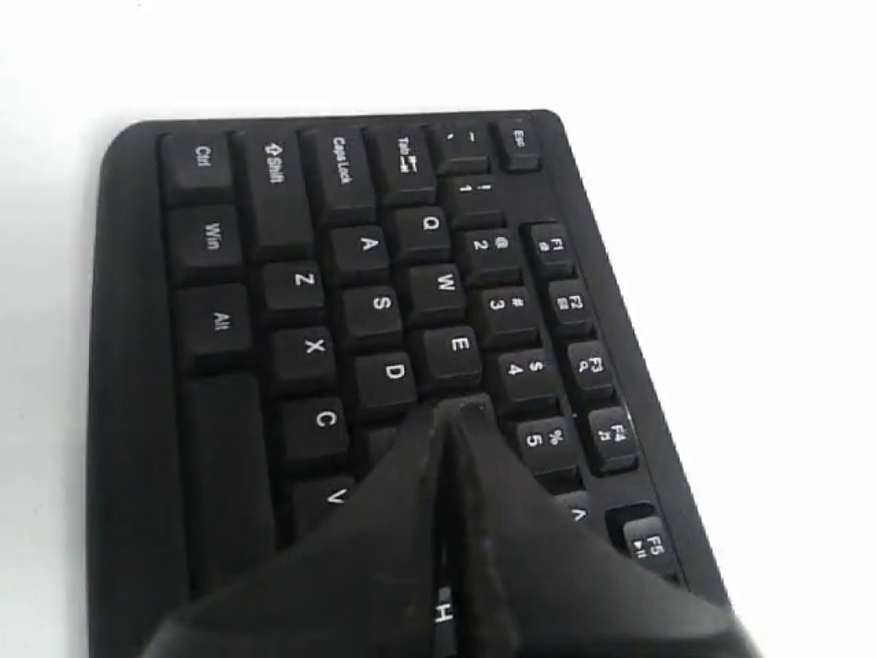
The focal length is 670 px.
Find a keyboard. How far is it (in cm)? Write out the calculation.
Pixel: (309, 277)
Edges: (89, 394), (636, 345)
Span in the image = √((636 − 89)² + (394 − 345)²) = 549 px
Real span ≈ 14.1 cm
Distance from the camera = focal length × real span ÷ span in the image = 670 × 14.1 ÷ 549 = 17.2 cm
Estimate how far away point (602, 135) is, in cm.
24.9
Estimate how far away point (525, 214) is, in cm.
20.2
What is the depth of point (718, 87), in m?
0.28
